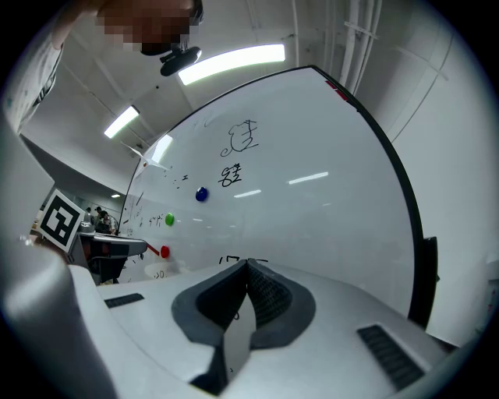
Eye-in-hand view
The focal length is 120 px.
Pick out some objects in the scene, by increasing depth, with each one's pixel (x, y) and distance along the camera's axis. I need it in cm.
whiteboard: [279, 168], 17.8 cm
blue round magnet: [201, 193], 22.2 cm
red round magnet: [164, 251], 22.3 cm
green round magnet: [169, 218], 24.6 cm

